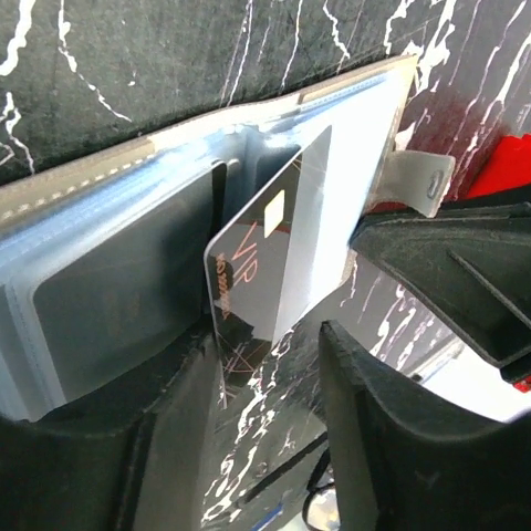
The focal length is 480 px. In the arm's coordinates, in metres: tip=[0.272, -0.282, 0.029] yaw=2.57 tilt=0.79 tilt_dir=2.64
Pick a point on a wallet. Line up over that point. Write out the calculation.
Wallet: pixel (4, 301)
Where the gripper would land: (256, 318)
Gap right in the image: about -0.057 m
Gap up in the image: about 0.053 m
Image right, in the arm's axes = (cos(yaw), sin(yaw)) = (cos(2.57), sin(2.57)) = (-0.841, 0.541)
Image up, in the arm's axes = (-sin(yaw), cos(yaw)) = (-0.541, -0.841)
Move = gap right * image right + gap up * image up = -0.057 * (-0.841, 0.541) + 0.053 * (-0.541, -0.841) = (0.019, -0.075) m
Target = tip + move = (0.272, -0.282) + (0.019, -0.075) = (0.291, -0.357) m
Length of the move = sqrt(0.019^2 + (-0.075)^2) = 0.077 m
Lined up already (within 0.02 m)? 0.077 >= 0.02, so no
